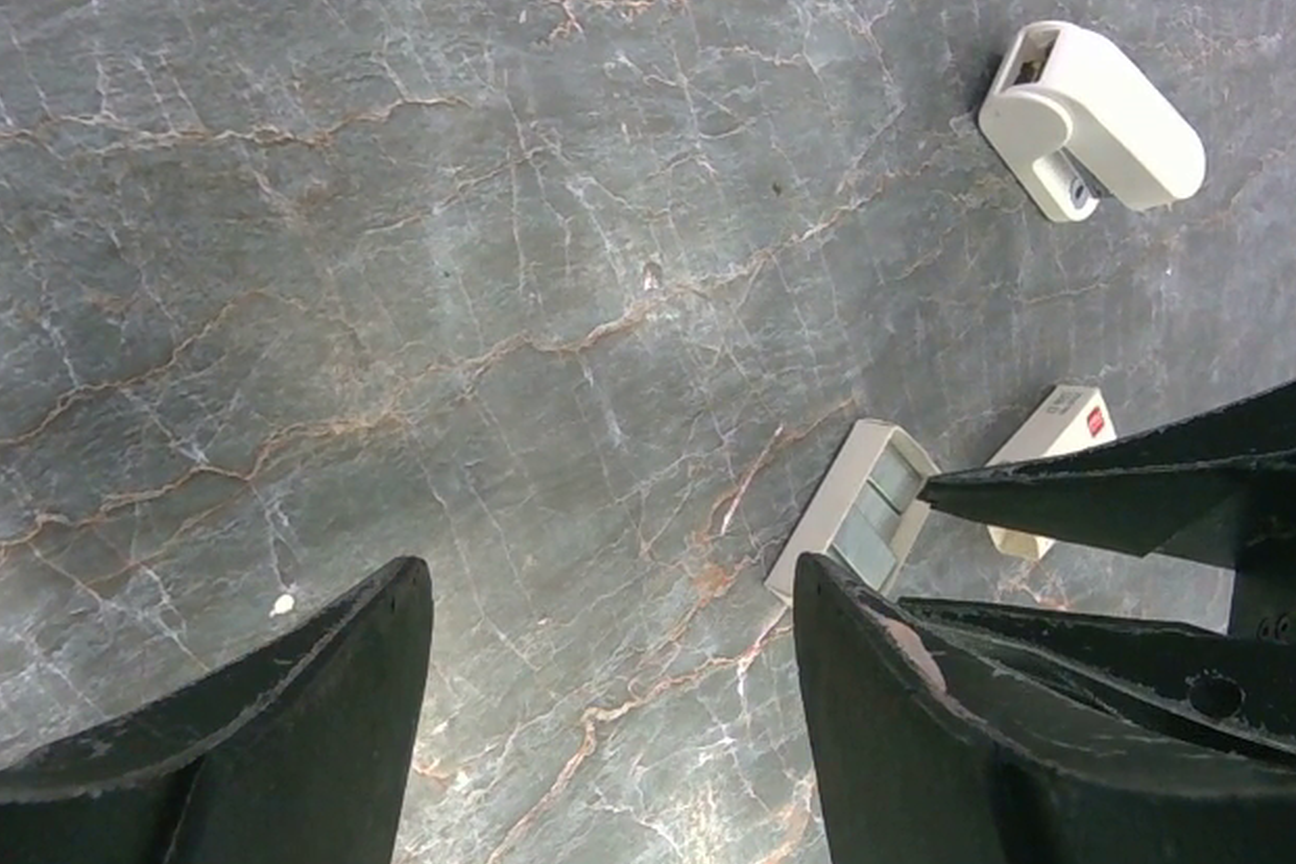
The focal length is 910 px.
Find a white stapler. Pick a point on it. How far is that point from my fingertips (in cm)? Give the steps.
Where the fingertips would meet: at (607, 577), depth: about 14.9 cm
White stapler: at (1075, 115), depth: about 24.8 cm
Forward = object depth - fingertip depth = 24.8 - 14.9 = 9.9 cm
Right of the fingertips: about 12.9 cm
Down from the fingertips: about -11.5 cm
Total distance = sqrt(forward^2 + right^2 + down^2) = sqrt(9.9^2 + 12.9^2 + (-11.5)^2) = 19.9 cm
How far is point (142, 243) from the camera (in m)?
0.151
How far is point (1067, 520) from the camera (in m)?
0.222
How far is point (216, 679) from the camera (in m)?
0.095
